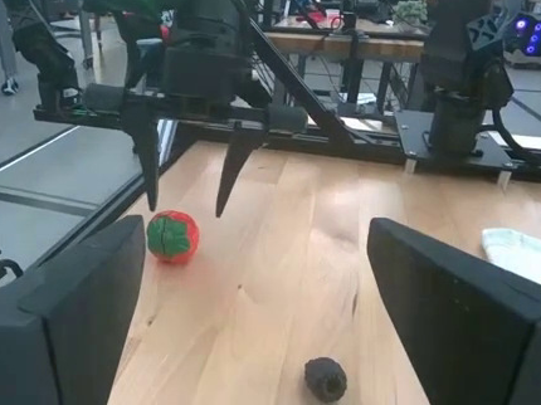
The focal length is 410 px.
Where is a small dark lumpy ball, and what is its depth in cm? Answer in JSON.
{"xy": [325, 375], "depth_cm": 23.0}
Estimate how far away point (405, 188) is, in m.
0.479
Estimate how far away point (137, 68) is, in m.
0.338
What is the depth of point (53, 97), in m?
0.668
